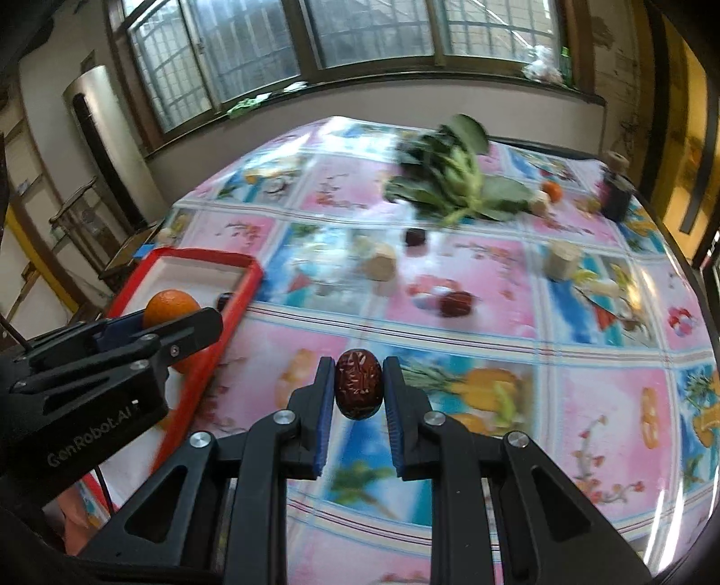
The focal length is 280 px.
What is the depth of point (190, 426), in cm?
17.7
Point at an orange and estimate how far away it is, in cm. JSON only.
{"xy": [551, 187], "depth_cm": 27.2}
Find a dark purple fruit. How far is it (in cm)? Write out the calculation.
Location: (358, 374)
Edge pixels: (359, 348), (359, 420)
Apparent size = 420 - 348 = 72 px
Physical size ≈ 3.0 cm
Distance = focal length · physical size / apparent size = 280 · 3.0 / 72 = 11.7 cm
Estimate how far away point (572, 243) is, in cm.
23.1
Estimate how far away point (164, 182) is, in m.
1.45
